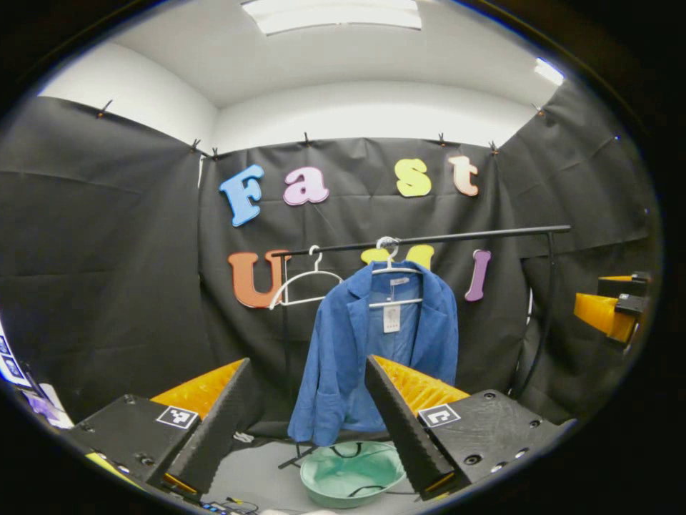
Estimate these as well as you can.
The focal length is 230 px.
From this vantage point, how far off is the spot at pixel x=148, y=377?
52.3 cm
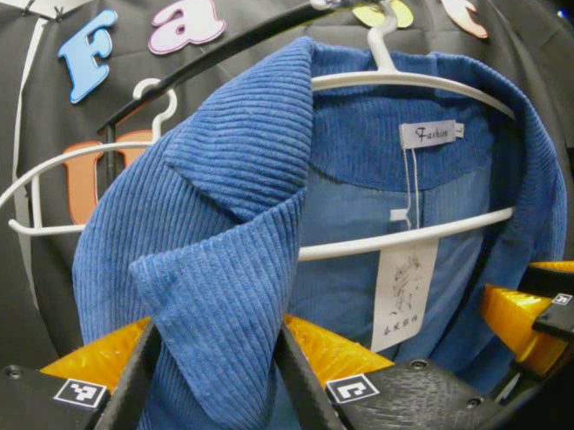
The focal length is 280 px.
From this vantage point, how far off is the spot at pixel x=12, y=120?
45.7 cm
